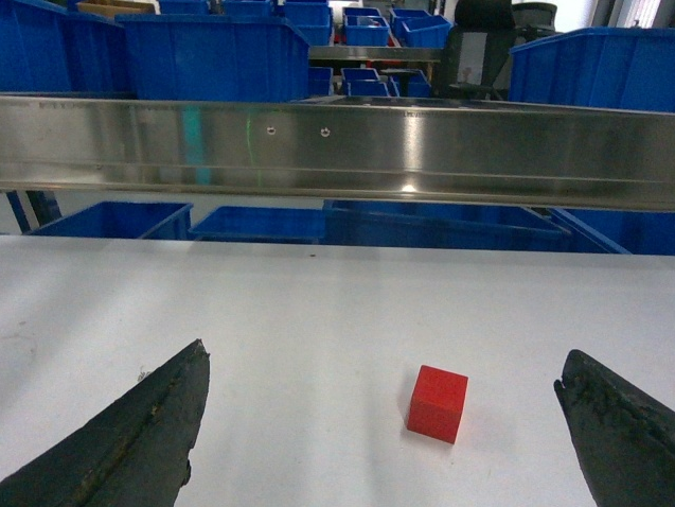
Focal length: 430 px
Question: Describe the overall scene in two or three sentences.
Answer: A small red block rests on a white tabletop between two dark gripper fingers. Behind the table runs a wide metal panel or beam. Many blue bins are stacked in the background.

Question: Say whether the red block near (x=436, y=402) is located less than 5 inches from the camera that shot this. Return JSON.
Answer: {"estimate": false}

Question: Which is closer to where the photo was taken from, point (x=463, y=369) or point (x=144, y=478)? Return JSON.
Answer: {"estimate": "point (x=144, y=478)"}

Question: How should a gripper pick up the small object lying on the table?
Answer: Line the fingers up with two opposite sides of it and close gently before lifting.

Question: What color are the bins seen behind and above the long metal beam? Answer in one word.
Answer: Blue

Question: For this image, is point (x=499, y=216) less than 20 inches away from the camera? Return JSON.
Answer: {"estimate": false}

Question: distance camera point (x=319, y=417)
I need it in inches. No need to be exact. Return JSON.
Answer: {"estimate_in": 13}

